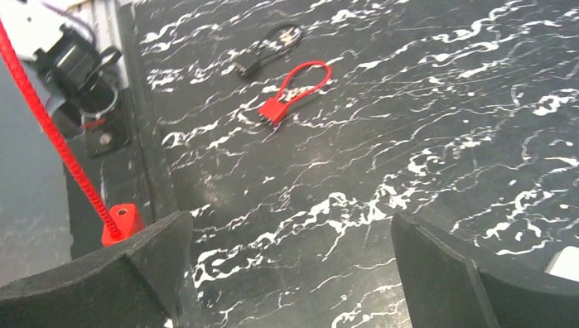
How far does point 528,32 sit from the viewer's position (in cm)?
54.4

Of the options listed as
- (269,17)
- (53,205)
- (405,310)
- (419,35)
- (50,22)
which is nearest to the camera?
(405,310)

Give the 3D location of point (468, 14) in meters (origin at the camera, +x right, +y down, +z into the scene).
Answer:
(0.292, -0.244, 0.582)

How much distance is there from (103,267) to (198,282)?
1.249 feet

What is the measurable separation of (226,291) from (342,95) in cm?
32.1

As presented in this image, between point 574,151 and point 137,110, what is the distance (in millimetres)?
637

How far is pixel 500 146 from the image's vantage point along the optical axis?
46.1 cm

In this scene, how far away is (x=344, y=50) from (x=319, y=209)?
279 mm

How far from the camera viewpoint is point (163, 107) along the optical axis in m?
0.591

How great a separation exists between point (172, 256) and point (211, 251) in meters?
0.344

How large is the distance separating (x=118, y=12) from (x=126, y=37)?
0.294 feet

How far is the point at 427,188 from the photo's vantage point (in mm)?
450

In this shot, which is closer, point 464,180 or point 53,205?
point 464,180

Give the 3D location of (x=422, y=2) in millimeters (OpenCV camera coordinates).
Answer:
(228, -277, 612)

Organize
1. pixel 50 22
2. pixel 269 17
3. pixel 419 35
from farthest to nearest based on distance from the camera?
pixel 269 17
pixel 419 35
pixel 50 22

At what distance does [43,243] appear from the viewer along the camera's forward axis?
502 millimetres

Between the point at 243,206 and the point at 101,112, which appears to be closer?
the point at 243,206

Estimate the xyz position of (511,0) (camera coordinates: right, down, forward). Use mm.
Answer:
(364, -268, 582)

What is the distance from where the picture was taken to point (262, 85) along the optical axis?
0.579m

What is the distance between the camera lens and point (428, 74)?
536mm

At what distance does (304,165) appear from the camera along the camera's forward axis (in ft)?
1.624

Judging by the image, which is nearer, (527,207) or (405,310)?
(405,310)

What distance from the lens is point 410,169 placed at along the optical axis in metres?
0.466
